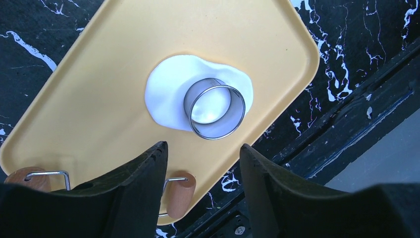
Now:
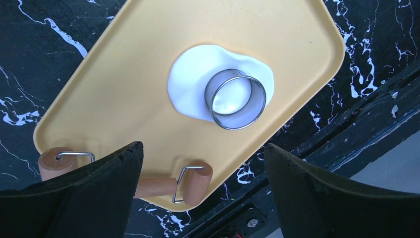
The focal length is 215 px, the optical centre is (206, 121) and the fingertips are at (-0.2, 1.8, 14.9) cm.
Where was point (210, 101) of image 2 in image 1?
[189, 111]
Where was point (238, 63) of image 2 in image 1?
[216, 72]
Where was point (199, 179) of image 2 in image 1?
[182, 191]
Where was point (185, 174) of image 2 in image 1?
[167, 187]
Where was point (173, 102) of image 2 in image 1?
[151, 114]
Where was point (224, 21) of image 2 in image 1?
[200, 31]
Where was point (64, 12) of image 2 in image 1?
[28, 24]
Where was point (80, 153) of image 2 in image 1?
[52, 172]
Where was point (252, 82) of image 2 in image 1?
[231, 91]
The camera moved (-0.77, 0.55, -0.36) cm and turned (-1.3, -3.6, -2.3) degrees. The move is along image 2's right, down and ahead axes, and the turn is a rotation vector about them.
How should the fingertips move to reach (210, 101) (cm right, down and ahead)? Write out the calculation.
Same point in image 1: (189, 111)
Lens distortion: small
Without the rotation = (189, 111) rotated by (1.3, 3.6, 2.3) degrees = (203, 106)
Disparity in x = 203 - 210 = -7 px, too small to triangulate
Depth ≈ 21.8 cm
Right of the camera = (x - centre x) * depth / focal length = (210 - 206) * 21.8 / 215 = 0.4 cm
Down from the camera = (y - centre y) * depth / focal length = (101 - 121) * 21.8 / 215 = -2.0 cm
Offset = (right, down, depth) - fingertips = (0.4, -2.0, 21.8) - (-0.2, 1.8, 14.9) = (0.6, -3.8, 6.9) cm
Would the fingertips close on that exact spot? no
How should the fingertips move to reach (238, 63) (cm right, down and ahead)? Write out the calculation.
Same point in image 1: (216, 72)
Lens distortion: small
Without the rotation = (216, 72) rotated by (1.3, 3.6, 2.3) degrees = (232, 67)
Disparity in x = 232 - 238 = -6 px, too small to triangulate
Depth ≈ 22.4 cm
Right of the camera = (x - centre x) * depth / focal length = (238 - 206) * 22.4 / 215 = 3.3 cm
Down from the camera = (y - centre y) * depth / focal length = (63 - 121) * 22.4 / 215 = -6.0 cm
Offset = (right, down, depth) - fingertips = (3.3, -6.0, 22.4) - (-0.2, 1.8, 14.9) = (3.5, -7.8, 7.5) cm
Would the fingertips close on that exact spot? no
